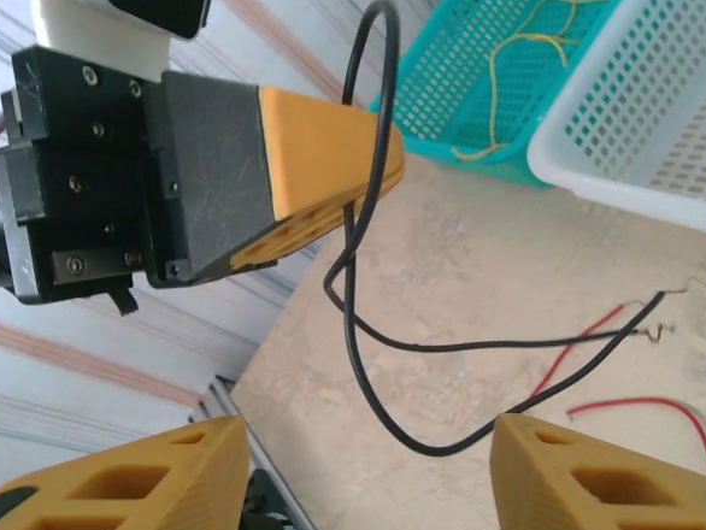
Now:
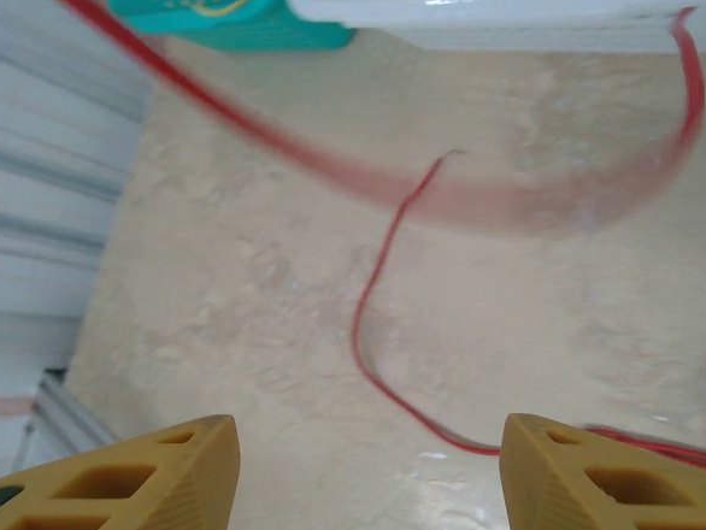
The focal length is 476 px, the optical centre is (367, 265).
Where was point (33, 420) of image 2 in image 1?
[196, 414]
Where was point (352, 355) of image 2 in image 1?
hidden
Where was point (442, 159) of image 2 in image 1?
[625, 305]
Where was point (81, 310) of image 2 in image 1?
[261, 337]
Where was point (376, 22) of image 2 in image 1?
[603, 199]
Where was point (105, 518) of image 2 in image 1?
on the gripper
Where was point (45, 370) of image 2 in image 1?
[216, 376]
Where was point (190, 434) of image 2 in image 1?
on the gripper
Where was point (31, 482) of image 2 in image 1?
on the gripper
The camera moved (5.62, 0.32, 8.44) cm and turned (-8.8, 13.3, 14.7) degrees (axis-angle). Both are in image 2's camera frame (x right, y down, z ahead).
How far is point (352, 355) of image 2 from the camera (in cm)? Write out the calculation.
Match in image 1: hidden, so can't triangulate
Depth ≈ 33.9 cm
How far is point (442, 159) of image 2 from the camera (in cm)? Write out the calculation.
Match in image 1: (625, 305)
Lens distortion: small
With the camera's turn undone = (625, 305) rotated by (8.8, -13.3, -14.7) degrees = (491, 184)
Shift in x = 491 - 442 = 49 px
Pixels from centre = 491 - 367 = 124 px
Depth = (focal length · move right - pixels from centre · move ahead) / shift = (476 · 5.62 - 124 · 8.44) / 49 = (2675.12 - 1046.56) / 49 = 1628.56 / 49 = 33.2 cm
